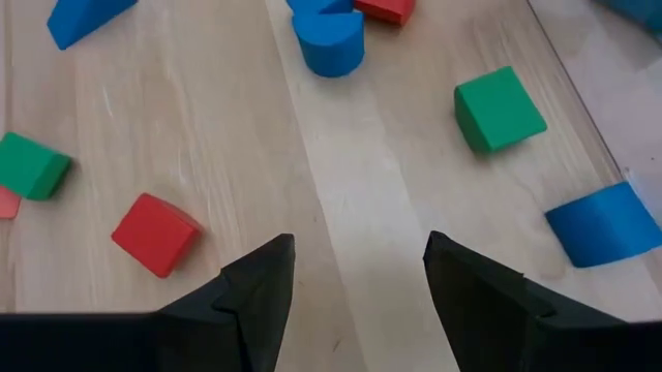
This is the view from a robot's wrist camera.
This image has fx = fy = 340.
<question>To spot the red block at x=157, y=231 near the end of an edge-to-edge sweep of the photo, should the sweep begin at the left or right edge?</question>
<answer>right</answer>
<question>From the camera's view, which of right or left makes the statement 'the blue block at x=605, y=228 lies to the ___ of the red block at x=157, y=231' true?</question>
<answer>right</answer>
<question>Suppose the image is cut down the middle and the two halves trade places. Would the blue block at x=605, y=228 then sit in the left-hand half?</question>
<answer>yes</answer>
